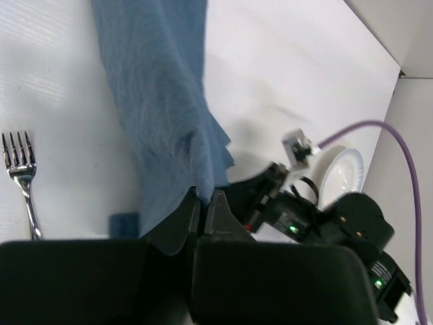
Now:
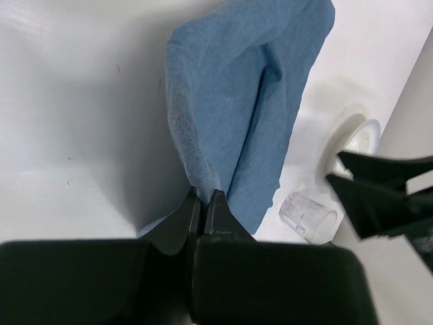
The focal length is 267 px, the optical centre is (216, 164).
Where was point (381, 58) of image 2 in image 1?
[354, 99]
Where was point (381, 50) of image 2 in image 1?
[353, 92]
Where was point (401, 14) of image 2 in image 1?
[365, 66]
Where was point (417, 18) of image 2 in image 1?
[381, 71]
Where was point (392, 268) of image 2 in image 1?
hidden
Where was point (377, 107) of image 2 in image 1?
[358, 142]
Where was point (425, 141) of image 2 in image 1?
[410, 175]
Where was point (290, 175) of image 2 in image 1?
hidden
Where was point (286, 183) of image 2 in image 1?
hidden
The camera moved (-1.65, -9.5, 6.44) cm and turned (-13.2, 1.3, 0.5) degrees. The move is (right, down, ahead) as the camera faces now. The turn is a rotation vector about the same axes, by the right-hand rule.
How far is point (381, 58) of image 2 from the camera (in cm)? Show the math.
Match in image 1: (354, 99)
Lens distortion: small
Without the rotation = (354, 99) rotated by (13.2, -1.3, -0.5) degrees = (357, 29)
Parallax in y = 29 − 58 = -29 px
Pixels from centre = 29 − 164 = -135 px
Depth = (focal length × move down − pixels from centre × move ahead) ÷ parallax = (267 × (-9.5) − (-135) × 6.44) ÷ (-29) = (-2536.5 − (-869.4)) ÷ (-29) = -1667.1 ÷ (-29) = 57.5 cm
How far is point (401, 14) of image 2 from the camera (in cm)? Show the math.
Match in image 1: (365, 66)
Lens distortion: small
Without the rotation = (365, 66) rotated by (13.2, -1.3, -0.5) degrees = (374, -11)
Parallax in x = 374 − 401 = -27 px
Pixels from centre = 374 − 216 = 158 px
Depth = (focal length × move right − pixels from centre × move ahead) ÷ parallax = (267 × (-1.65) − 158 × 6.44) ÷ (-27) = (-440.55 − 1017.52) ÷ (-27) = -1458.07 ÷ (-27) = 54.0 cm
